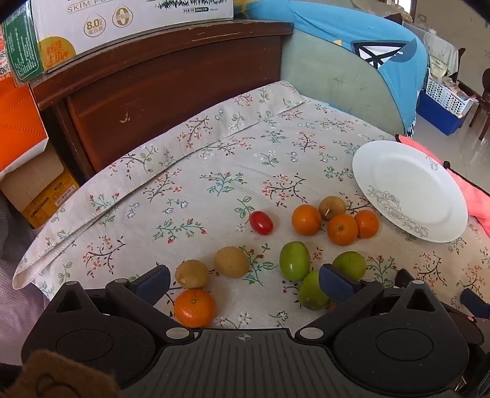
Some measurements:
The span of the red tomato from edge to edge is 2.7 cm.
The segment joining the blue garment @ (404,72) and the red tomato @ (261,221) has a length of 41.2 cm.
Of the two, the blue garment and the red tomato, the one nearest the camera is the red tomato.
